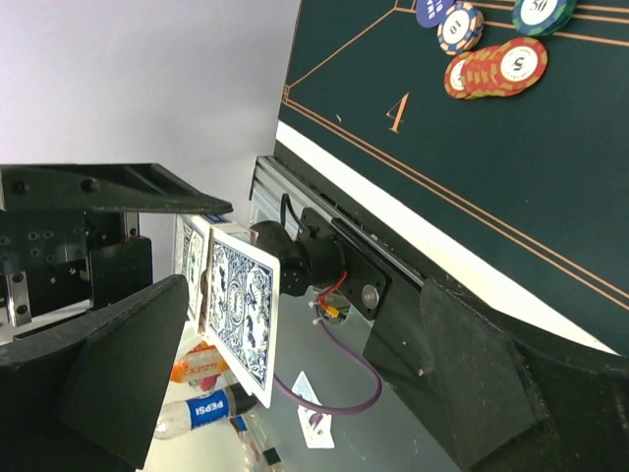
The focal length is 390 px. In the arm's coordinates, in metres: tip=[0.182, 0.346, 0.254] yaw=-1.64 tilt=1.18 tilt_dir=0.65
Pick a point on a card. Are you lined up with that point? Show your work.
Card: at (243, 274)
Spot straight below the gripper: (593, 243)
Offset right in the image ≈ -0.044 m
Offset up in the image ≈ -0.004 m
Image right, in the arm's axes = (cos(yaw), sin(yaw)) = (cos(-1.64), sin(-1.64)) = (-0.069, -0.998)
Image up, in the arm's axes = (-sin(yaw), cos(yaw)) = (0.998, -0.069)
Move = offset right × image right + offset up × image up = -0.044 × (-0.069, -0.998) + (-0.004) × (0.998, -0.069) = (-0.001, 0.044) m
Target = tip + move = (0.182, 0.346) + (-0.001, 0.044) = (0.181, 0.390) m
Length of the move = √((-0.001)² + 0.044²) = 0.044 m
Lined up (within 0.02 m)? 0.044 ≥ 0.02, so no
